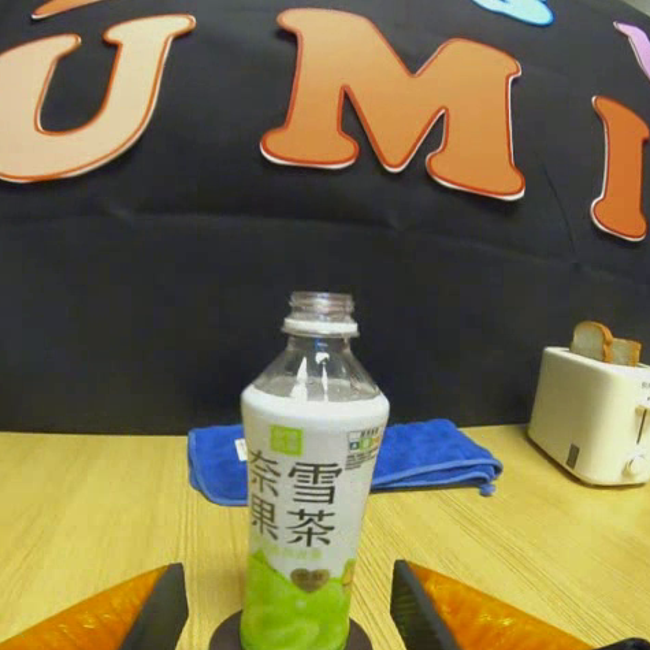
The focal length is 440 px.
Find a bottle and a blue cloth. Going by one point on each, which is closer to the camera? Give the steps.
Bottle: at (312, 401), depth: about 5.7 cm
Blue cloth: at (427, 456), depth: about 17.2 cm
Comparison: 5.7 < 17.2
Closer: bottle
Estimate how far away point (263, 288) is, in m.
0.191
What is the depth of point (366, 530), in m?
0.133
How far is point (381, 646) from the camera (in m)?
0.079
